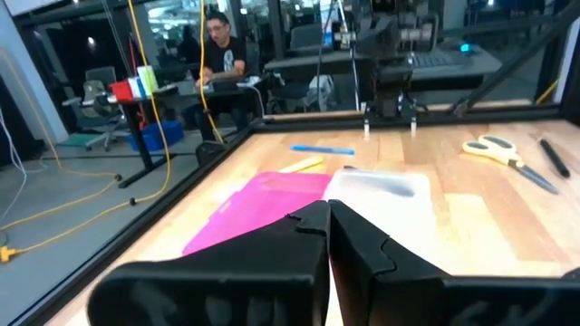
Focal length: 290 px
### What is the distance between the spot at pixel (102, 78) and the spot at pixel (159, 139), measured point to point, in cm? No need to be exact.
I'd say 123 cm.

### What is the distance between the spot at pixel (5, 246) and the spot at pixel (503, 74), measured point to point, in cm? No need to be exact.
I'd say 305 cm.

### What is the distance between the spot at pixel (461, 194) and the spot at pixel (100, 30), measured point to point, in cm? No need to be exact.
I'd say 462 cm.

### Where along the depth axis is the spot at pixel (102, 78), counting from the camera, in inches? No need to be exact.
Around 146 in.

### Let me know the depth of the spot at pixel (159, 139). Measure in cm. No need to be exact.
The spot at pixel (159, 139) sits about 340 cm away.

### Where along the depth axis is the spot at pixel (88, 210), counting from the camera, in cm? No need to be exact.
Roughly 246 cm.

